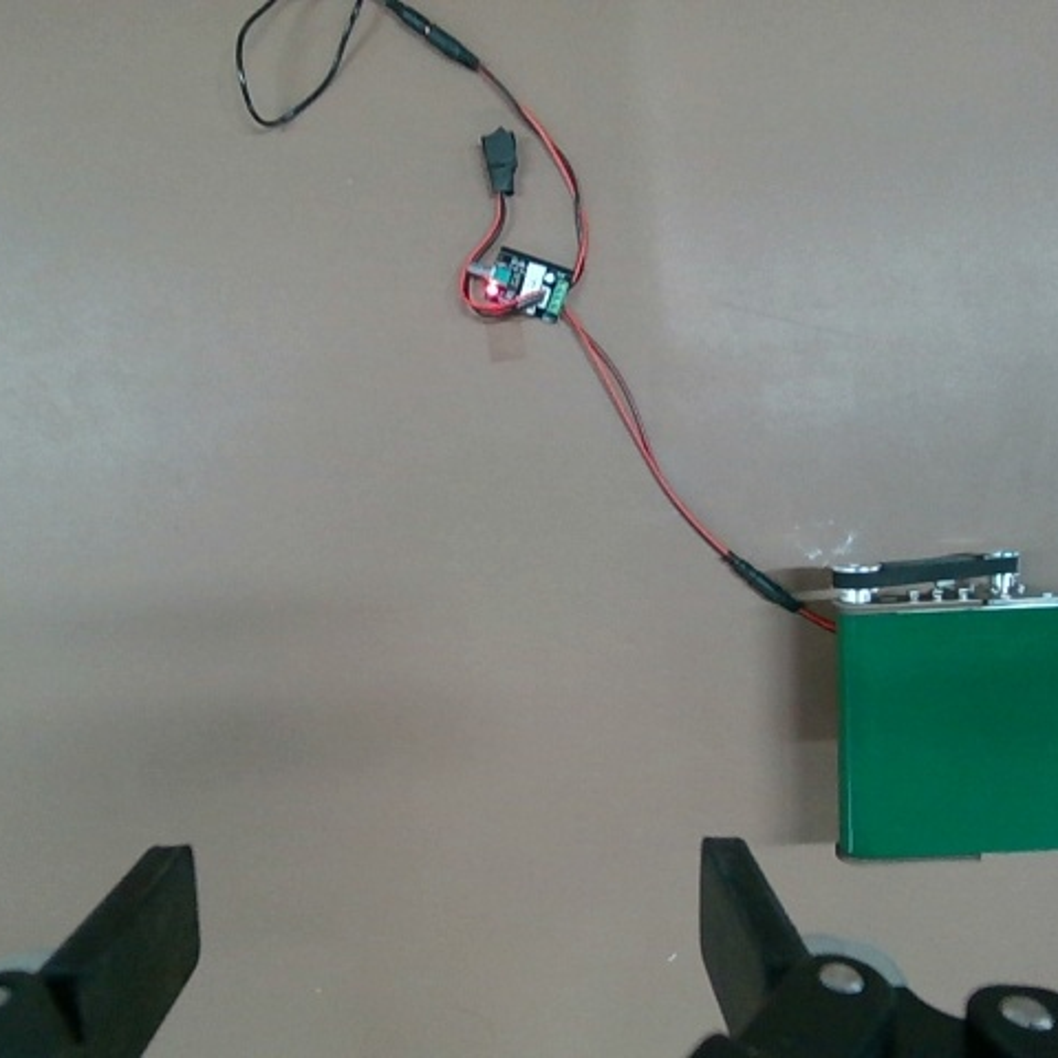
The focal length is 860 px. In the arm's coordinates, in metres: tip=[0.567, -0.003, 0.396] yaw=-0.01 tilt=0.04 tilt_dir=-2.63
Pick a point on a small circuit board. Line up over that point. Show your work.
Small circuit board: at (516, 274)
Going straight down, the gripper lands at: (515, 565)
Gap right in the image ≈ 0.005 m
Gap up in the image ≈ 0.186 m
Image right, in the arm's axes = (cos(yaw), sin(yaw)) = (cos(-0.01), sin(-0.01)) = (1.000, -0.010)
Image up, in the arm's axes = (-sin(yaw), cos(yaw)) = (0.010, 1.000)
Move = gap right × image right + gap up × image up = 0.005 × (1.000, -0.010) + 0.186 × (0.010, 1.000) = (0.007, 0.186) m
New position = tip + move = (0.567, -0.003) + (0.007, 0.186) = (0.574, 0.183) m
Distance to move = √(0.007² + 0.186²) = 0.186 m
Lined up to begin with (within 0.02 m)? 0.186 ≥ 0.02, so no
